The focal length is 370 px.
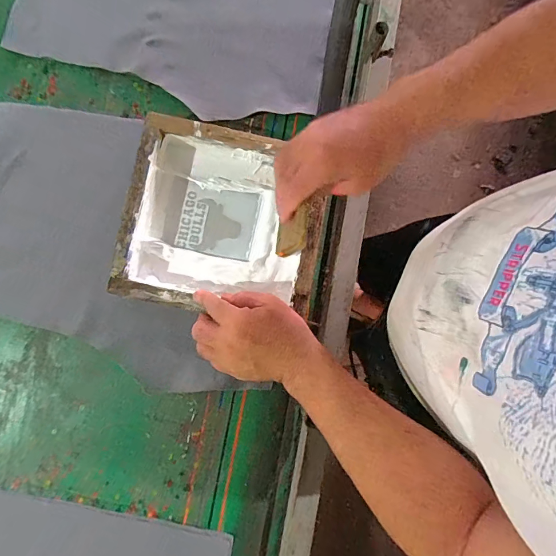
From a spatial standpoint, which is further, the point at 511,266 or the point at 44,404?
the point at 44,404

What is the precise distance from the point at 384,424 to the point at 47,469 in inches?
17.49

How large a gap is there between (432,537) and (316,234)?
0.334 meters

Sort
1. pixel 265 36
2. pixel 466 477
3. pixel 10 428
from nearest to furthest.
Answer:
pixel 466 477, pixel 10 428, pixel 265 36

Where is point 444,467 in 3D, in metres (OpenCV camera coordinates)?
(0.158, 0.180, 0.354)

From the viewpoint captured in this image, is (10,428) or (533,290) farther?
(10,428)

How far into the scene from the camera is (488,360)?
0.282m

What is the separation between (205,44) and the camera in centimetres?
55.5

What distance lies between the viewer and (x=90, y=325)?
0.502 meters

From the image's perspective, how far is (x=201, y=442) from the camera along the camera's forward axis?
49.7cm

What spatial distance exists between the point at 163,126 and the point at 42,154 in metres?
0.187

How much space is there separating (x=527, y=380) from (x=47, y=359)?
0.554 meters

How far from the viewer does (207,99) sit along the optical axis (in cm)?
54.3

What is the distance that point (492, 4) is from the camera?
1.453m

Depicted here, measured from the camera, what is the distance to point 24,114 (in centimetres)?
54.0

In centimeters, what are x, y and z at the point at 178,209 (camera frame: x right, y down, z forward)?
(-14.5, -10.0, 54.0)

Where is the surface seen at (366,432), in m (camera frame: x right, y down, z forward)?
(0.088, 0.154, 0.371)

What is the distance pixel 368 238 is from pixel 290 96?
360mm

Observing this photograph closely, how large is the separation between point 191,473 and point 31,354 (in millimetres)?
274

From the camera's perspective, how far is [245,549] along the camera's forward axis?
0.486 meters

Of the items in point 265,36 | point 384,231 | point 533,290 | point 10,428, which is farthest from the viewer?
point 384,231

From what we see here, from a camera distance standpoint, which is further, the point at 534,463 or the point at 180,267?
the point at 180,267

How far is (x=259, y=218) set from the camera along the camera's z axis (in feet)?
1.707
